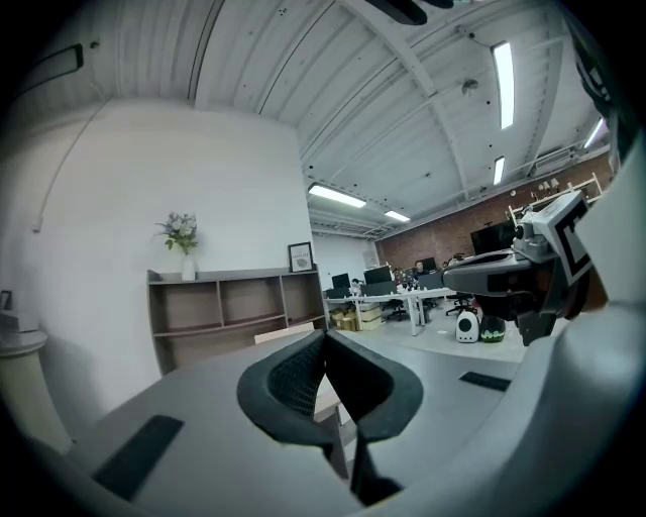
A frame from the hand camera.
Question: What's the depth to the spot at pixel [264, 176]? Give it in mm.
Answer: Roughly 1037 mm

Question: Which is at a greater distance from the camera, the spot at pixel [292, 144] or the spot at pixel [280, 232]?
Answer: The spot at pixel [292, 144]

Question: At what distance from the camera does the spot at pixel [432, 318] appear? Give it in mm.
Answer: Roughly 2790 mm

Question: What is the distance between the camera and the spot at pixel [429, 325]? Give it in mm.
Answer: Roughly 2487 mm

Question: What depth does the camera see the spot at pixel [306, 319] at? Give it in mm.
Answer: Roughly 862 mm

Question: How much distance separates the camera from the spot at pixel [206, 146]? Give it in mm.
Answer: Roughly 786 mm

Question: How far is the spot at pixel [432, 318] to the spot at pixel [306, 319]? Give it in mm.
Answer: Roughly 3295 mm

